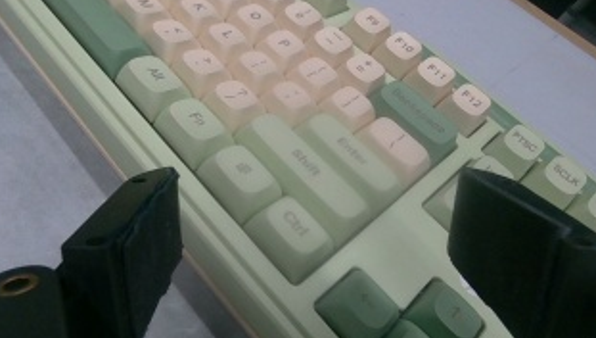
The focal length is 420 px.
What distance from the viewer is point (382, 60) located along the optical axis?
7.38 inches

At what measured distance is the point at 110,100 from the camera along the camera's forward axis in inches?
5.38

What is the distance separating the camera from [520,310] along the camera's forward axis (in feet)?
0.255

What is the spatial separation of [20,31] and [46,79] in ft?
0.073

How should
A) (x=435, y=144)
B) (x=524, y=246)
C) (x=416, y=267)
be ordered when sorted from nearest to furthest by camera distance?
(x=524, y=246), (x=416, y=267), (x=435, y=144)

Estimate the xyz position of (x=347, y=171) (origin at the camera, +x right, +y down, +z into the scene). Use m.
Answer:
(0.016, 0.001, 0.141)

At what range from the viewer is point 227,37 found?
16.3 centimetres

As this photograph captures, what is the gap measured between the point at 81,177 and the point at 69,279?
0.284 ft

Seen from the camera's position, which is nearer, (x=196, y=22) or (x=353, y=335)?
(x=353, y=335)

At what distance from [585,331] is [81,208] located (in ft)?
0.441

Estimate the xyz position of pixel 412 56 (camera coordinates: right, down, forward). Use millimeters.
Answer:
(50, -49, 184)

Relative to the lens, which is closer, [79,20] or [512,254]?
[512,254]

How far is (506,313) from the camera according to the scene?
81 millimetres

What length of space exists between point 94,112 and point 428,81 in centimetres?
13.0

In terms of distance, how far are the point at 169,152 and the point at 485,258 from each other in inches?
3.70

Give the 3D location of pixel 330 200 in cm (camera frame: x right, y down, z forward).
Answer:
(1.0, 1.0, 12.9)

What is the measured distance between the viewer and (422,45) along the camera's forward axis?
20.9 cm

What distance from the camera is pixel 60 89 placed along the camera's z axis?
149 mm

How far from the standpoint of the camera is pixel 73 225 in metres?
0.128

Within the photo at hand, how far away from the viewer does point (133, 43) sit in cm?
14.7

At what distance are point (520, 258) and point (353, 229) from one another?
0.057 metres

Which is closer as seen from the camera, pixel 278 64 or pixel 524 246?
pixel 524 246

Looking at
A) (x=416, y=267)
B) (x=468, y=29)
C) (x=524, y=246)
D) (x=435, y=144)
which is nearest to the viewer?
(x=524, y=246)
